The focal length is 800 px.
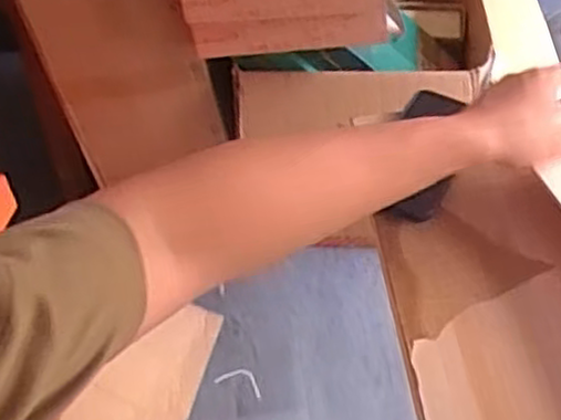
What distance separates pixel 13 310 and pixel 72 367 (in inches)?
2.13

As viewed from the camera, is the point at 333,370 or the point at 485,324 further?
the point at 333,370

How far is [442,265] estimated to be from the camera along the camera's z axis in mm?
654

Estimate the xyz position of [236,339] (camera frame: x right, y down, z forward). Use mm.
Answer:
(-77, 239, 1569)

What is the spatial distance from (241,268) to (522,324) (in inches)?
9.10

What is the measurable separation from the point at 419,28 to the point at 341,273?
0.544 metres

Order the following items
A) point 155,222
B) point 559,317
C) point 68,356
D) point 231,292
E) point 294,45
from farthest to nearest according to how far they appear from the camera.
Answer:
point 231,292 > point 294,45 > point 559,317 > point 155,222 > point 68,356

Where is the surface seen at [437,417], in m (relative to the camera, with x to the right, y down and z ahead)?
(0.108, 0.141, 0.557)

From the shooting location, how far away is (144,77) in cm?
140.5

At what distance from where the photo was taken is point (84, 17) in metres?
1.327

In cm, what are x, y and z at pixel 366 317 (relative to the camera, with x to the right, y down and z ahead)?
(17.0, 20.7, 158.0)

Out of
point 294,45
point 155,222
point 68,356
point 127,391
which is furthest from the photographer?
point 127,391

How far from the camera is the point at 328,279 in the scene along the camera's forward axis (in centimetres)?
165.9

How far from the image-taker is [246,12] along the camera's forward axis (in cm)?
127.1

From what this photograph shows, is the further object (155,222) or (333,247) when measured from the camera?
(333,247)

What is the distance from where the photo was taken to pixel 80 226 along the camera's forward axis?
45.7 cm

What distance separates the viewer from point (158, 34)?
134.5 centimetres

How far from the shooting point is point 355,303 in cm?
160.5

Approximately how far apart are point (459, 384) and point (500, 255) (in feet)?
0.434

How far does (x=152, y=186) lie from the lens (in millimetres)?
497

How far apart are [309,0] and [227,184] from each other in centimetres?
81.1

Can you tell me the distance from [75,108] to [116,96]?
7.2 centimetres

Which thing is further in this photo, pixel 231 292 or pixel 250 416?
pixel 231 292
